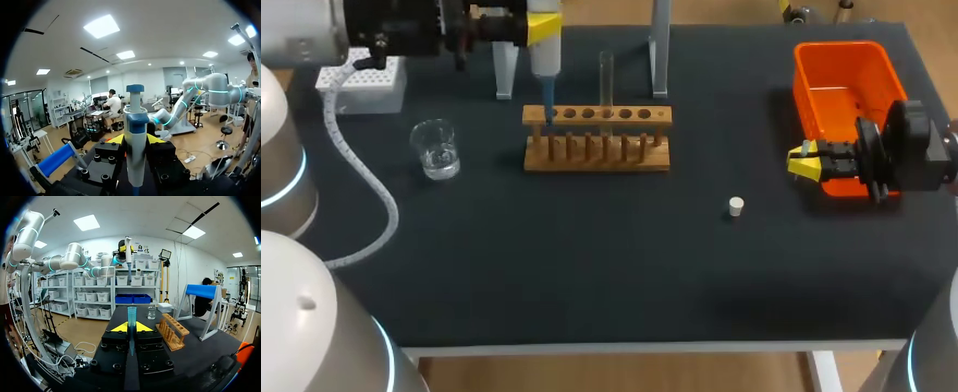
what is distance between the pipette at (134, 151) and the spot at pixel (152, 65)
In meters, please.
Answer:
5.03
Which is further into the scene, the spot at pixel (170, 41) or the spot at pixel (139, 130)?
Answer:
spot at pixel (170, 41)
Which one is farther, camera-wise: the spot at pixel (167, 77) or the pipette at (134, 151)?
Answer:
spot at pixel (167, 77)
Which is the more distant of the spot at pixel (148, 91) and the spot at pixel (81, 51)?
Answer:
spot at pixel (148, 91)
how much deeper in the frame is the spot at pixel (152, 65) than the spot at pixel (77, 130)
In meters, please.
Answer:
3.28
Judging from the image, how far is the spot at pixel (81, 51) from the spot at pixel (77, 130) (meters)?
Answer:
2.14
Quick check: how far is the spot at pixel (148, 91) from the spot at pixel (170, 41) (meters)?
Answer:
3.52
